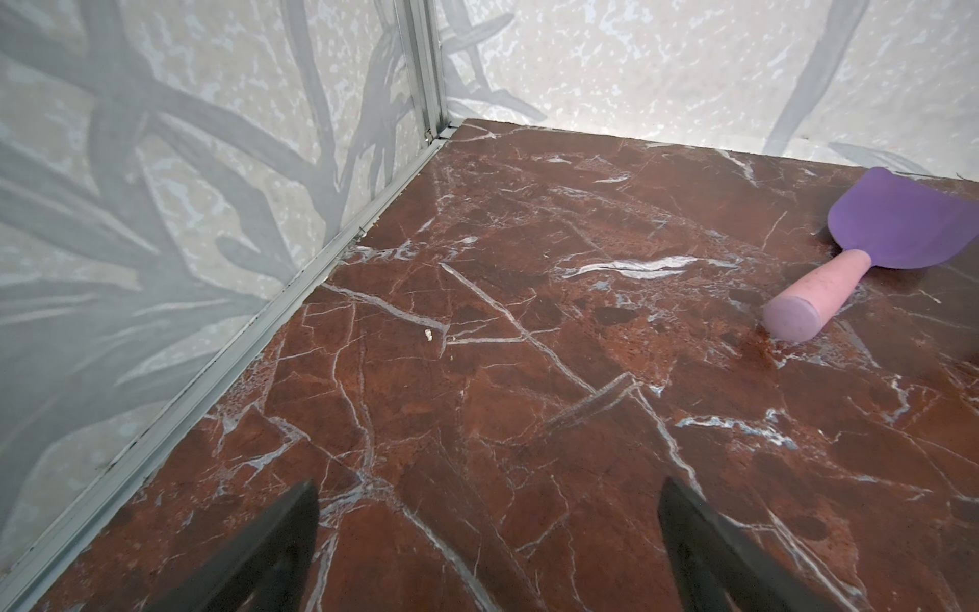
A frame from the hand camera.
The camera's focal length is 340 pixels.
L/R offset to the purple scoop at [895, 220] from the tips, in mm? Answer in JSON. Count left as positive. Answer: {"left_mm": -291}
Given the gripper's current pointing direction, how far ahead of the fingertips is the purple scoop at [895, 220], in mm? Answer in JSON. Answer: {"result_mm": 177}
